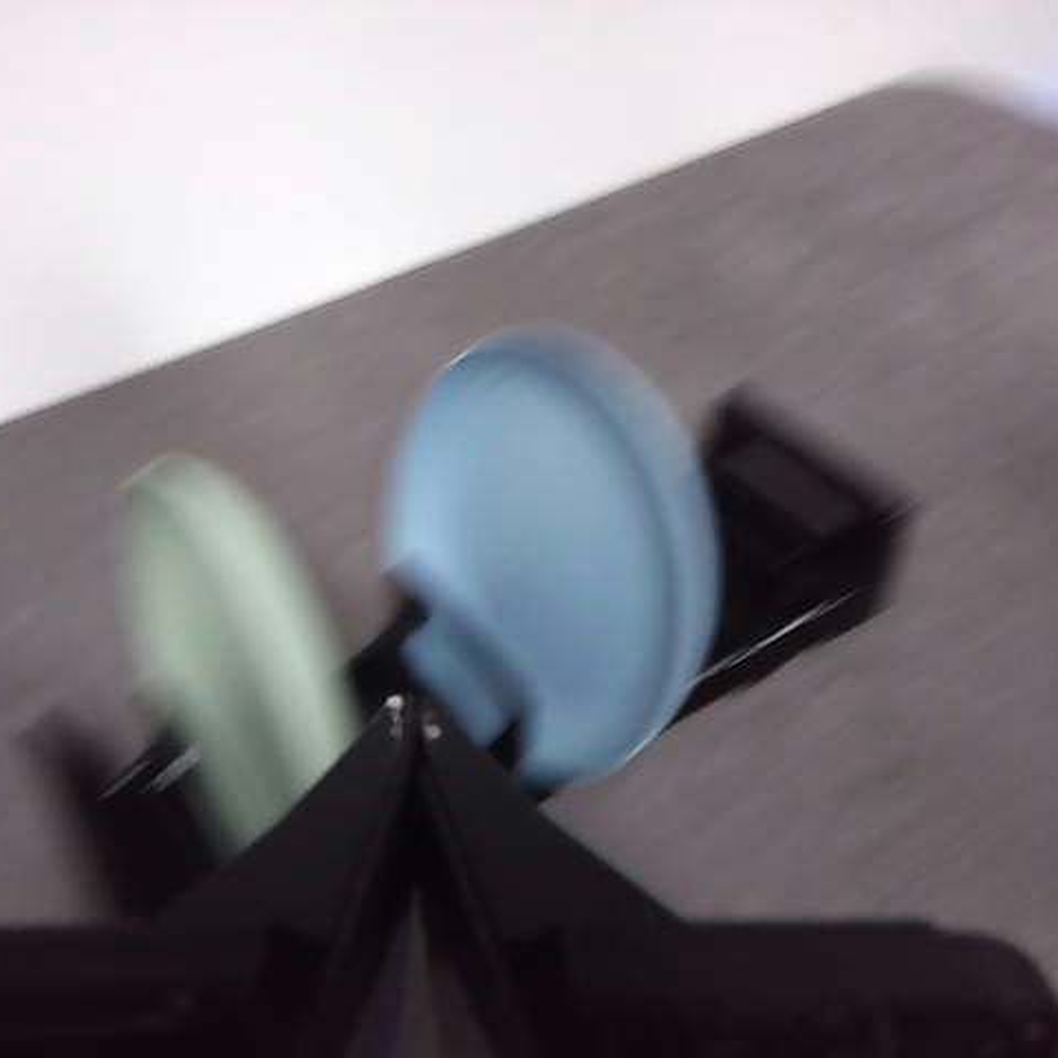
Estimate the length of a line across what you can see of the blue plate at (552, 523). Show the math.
Real span ~ 20.4 cm
Edge pixels: (507, 332), (598, 772)
Span in pixels = sqrt((598 - 507)**2 + (772 - 332)**2) = 449 px
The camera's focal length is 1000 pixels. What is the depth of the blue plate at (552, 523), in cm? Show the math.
Depth = focal length * real span / span in pixels = 1000 * 20.4 / 449 = 45.4 cm
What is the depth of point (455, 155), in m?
0.806
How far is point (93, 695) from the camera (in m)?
0.552
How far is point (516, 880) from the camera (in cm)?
8.5
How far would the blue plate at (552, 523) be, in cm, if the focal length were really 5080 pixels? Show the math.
Depth = focal length * real span / span in pixels = 5080 * 20.4 / 449 = 230.8 cm
